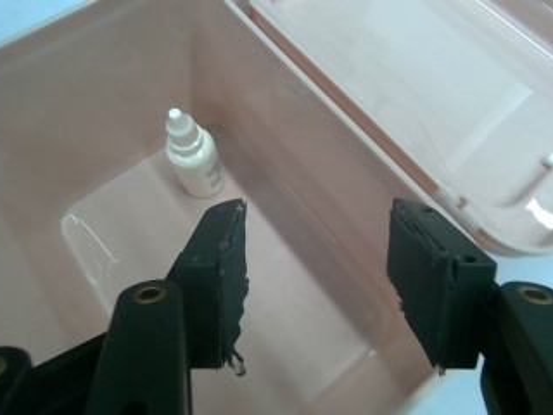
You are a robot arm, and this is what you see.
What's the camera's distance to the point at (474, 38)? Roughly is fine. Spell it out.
two hundred seventeen millimetres
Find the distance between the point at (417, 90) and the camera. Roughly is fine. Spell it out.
one hundred ninety-seven millimetres
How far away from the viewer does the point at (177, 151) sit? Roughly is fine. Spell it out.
two hundred twenty-four millimetres
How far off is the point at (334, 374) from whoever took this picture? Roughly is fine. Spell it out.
two hundred thirty millimetres
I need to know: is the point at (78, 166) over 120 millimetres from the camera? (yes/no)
yes
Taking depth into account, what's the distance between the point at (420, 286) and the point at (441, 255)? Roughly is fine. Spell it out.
eleven millimetres
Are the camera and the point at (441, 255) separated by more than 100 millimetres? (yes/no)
no
